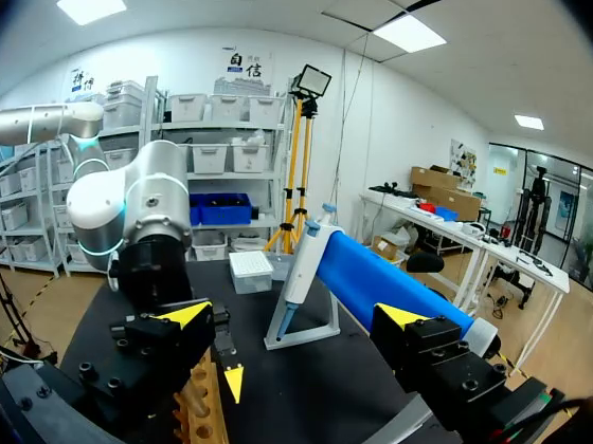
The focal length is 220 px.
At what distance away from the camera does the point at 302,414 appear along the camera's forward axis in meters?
0.25

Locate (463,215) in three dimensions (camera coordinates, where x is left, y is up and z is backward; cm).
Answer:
(-233.9, 11.5, -249.6)

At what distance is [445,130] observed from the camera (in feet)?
10.09

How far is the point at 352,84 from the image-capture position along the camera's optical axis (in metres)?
2.35

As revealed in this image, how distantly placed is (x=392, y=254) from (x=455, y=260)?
152.2 cm

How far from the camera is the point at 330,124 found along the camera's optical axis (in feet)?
7.94

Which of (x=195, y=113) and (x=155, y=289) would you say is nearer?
(x=155, y=289)

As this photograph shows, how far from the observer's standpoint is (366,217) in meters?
2.80

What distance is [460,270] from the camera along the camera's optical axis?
2.34m

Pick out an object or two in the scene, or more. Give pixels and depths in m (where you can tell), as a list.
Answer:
- rack (200,426)
- pipette (299,276): 0.290 m
- stand (301,314): 0.507 m

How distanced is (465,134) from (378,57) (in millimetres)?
2578

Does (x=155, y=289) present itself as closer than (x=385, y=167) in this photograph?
Yes

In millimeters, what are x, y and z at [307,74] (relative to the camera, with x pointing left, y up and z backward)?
(-82, 1077, -1370)

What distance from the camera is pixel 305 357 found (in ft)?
1.23

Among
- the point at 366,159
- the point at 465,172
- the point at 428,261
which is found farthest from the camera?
the point at 465,172

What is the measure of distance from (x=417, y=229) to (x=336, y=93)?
85.52 inches

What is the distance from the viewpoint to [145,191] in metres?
0.23

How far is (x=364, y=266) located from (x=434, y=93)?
4.11m
